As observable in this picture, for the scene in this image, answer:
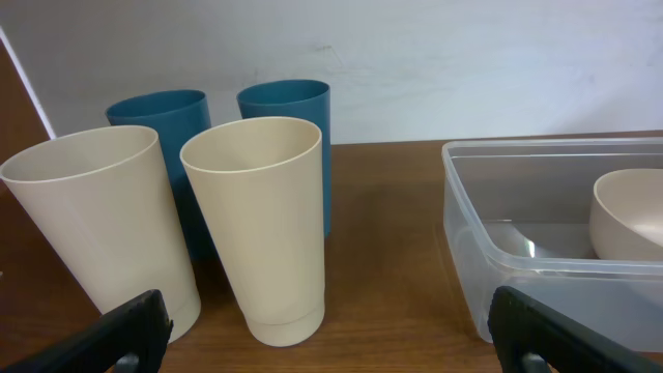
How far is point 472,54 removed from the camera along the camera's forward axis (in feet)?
1.805

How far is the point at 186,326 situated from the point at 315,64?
43.8 centimetres

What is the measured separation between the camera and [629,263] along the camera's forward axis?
0.201m

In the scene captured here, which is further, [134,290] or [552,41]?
[552,41]

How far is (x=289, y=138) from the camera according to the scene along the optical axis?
0.252 meters

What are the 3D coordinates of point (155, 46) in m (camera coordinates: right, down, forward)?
(-0.294, -0.235, 0.555)

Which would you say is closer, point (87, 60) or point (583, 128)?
point (87, 60)

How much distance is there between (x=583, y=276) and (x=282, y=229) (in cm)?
18.7

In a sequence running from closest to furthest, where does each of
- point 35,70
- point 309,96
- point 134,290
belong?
point 134,290 → point 309,96 → point 35,70

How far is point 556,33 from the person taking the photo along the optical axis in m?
0.531

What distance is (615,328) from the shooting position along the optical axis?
0.764 feet

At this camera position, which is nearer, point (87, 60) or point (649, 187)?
point (649, 187)

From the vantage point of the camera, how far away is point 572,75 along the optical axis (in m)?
0.562

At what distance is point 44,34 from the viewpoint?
21.67 inches

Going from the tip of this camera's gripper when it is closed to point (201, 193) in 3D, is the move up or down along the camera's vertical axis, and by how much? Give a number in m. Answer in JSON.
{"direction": "up", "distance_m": 0.030}

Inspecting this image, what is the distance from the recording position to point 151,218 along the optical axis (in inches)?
8.96

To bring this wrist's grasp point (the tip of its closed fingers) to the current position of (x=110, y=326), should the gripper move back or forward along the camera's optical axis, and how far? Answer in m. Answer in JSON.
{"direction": "back", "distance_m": 0.024}

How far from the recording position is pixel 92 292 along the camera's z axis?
23.8 cm

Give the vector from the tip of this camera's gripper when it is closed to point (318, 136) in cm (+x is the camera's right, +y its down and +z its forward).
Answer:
(-0.8, -6.6, 11.6)

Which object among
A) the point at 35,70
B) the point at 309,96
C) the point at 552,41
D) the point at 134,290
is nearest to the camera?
the point at 134,290

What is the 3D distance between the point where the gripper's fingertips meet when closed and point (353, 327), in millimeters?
210

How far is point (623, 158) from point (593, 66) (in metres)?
0.302

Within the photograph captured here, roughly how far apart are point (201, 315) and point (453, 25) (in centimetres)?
53.6

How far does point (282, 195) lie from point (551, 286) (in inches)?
7.07

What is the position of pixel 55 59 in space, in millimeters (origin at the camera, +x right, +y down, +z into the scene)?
(-475, -219, 570)

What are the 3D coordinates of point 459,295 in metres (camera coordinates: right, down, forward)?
(0.117, 0.100, 0.308)

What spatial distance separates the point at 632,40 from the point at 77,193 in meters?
0.752
